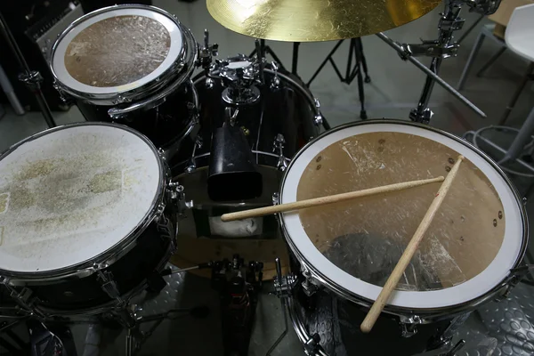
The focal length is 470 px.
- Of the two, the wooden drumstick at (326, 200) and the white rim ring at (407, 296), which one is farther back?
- The wooden drumstick
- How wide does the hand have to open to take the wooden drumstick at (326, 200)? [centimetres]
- 1.3 cm
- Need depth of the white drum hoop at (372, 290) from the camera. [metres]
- 0.714 m
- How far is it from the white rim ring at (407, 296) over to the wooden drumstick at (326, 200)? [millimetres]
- 207 mm
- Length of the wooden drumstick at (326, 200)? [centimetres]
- 38.8 cm
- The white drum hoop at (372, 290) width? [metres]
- 0.380 m
